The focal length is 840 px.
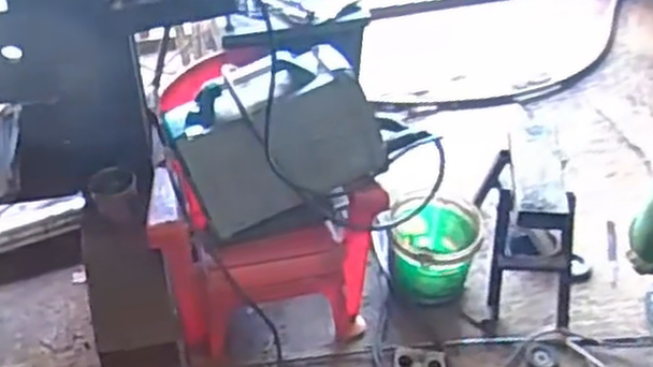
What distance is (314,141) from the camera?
5.115ft

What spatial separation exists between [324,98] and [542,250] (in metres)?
0.605

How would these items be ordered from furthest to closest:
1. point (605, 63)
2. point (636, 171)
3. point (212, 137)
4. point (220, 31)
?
point (605, 63), point (636, 171), point (220, 31), point (212, 137)

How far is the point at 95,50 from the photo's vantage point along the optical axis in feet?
4.845

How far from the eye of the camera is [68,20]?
1.436 meters

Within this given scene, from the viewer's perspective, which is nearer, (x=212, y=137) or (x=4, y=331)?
(x=212, y=137)

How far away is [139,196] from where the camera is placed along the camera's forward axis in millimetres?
1624

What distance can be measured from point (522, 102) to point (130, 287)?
47.60 inches

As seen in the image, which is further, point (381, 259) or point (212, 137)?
point (381, 259)

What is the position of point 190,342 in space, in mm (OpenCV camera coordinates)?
(-270, 315, 1671)

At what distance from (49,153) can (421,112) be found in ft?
3.519

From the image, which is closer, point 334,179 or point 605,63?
point 334,179

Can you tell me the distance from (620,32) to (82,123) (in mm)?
1674

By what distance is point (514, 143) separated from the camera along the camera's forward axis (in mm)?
1788

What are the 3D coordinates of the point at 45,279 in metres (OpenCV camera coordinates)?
(-0.625, 0.214, 1.853)

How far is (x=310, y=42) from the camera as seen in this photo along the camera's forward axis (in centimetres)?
167.7

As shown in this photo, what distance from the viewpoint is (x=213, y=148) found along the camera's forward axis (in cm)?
152.9

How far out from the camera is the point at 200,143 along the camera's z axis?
1.520m

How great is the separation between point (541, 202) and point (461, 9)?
1.370 metres

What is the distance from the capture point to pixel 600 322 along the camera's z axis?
1826 mm

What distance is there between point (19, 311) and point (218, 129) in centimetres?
65.3

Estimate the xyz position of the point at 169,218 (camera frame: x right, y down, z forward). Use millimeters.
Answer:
(-297, 66, 1575)

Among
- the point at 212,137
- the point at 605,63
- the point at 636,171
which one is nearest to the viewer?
the point at 212,137
